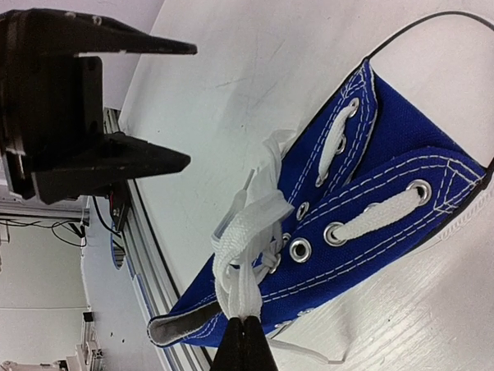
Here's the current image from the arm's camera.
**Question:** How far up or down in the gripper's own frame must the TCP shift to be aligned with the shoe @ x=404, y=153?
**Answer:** Up: 5.9 centimetres

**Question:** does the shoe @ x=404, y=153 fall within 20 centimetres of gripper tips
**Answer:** Yes

